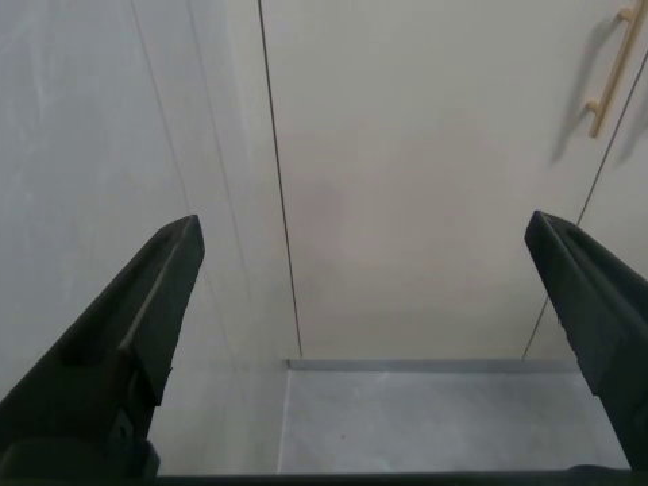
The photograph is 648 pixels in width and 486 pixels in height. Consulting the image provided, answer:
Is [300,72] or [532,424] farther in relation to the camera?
[532,424]

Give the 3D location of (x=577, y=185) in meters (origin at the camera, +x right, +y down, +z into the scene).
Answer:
(0.305, -0.069, 0.516)

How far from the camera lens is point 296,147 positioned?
0.496m

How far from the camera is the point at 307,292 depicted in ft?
2.115

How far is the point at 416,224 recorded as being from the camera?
55.9 centimetres

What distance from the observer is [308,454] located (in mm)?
733

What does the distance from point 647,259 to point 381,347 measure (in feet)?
1.341

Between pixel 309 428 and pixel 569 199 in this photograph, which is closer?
pixel 569 199

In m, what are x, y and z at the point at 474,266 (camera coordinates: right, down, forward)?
(0.210, 0.033, 0.602)

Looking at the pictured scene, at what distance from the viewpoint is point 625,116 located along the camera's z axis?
0.461 meters

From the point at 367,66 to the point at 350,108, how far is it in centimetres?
4.7

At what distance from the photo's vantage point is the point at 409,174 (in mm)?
510

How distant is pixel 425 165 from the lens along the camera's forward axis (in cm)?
50.2

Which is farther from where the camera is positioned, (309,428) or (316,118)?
(309,428)

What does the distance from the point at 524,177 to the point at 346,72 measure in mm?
247

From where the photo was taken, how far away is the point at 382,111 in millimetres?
460

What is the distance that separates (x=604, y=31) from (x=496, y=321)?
42.8cm

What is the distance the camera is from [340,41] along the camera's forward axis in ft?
1.351

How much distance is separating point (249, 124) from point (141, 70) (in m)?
0.239

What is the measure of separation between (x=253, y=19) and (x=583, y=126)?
365 millimetres

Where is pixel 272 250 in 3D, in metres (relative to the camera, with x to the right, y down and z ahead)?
(-0.070, 0.010, 0.591)
